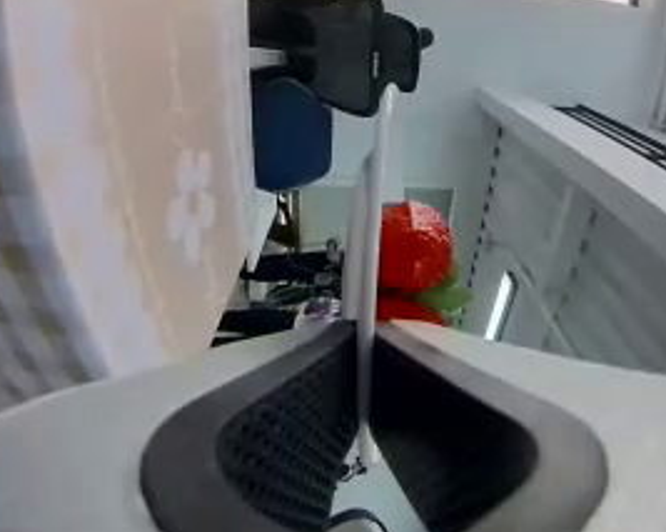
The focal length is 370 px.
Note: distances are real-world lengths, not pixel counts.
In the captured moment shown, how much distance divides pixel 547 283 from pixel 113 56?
3.056 meters

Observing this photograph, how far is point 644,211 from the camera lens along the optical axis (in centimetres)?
149.5

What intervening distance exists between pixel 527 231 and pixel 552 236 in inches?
32.22

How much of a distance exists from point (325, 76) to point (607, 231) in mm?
2124

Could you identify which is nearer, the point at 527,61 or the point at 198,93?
the point at 198,93

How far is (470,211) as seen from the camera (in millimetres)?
4533

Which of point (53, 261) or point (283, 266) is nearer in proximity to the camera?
point (53, 261)

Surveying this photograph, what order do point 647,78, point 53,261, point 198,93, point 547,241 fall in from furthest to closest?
point 647,78, point 547,241, point 198,93, point 53,261

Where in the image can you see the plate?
(367, 236)

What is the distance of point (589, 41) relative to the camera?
122.06 inches

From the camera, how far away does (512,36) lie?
3.150 m

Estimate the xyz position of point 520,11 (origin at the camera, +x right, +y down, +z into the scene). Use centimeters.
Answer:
(196.7, -252.2, 298.0)

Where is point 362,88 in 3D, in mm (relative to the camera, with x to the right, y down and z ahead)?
(110, -664, 1308)

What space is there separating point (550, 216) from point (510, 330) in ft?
4.023

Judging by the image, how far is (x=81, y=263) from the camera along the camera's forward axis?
0.312 metres

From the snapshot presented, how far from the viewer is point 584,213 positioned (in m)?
2.287

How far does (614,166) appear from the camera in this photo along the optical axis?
183.0 centimetres

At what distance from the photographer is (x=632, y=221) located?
1.594 metres
